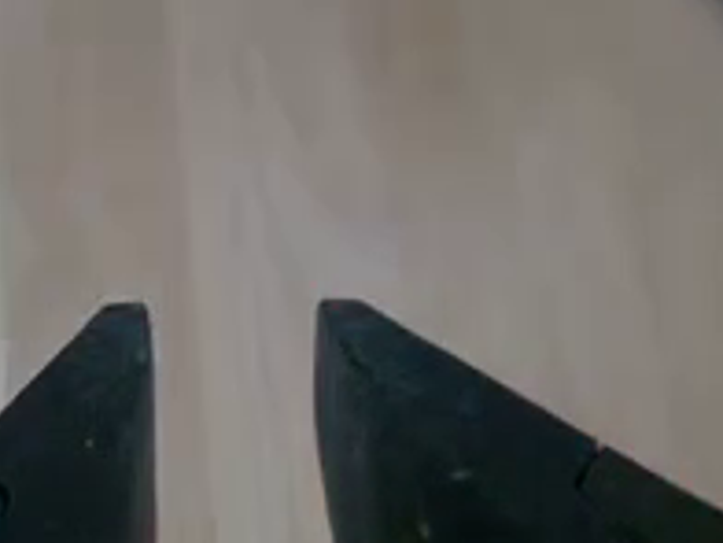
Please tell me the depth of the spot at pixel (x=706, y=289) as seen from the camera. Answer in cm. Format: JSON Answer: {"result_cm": 25.4}
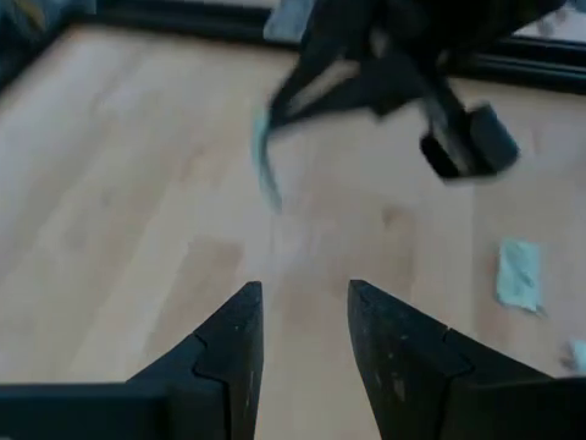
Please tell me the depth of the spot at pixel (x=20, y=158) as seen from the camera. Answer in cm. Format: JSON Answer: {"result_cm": 39.2}
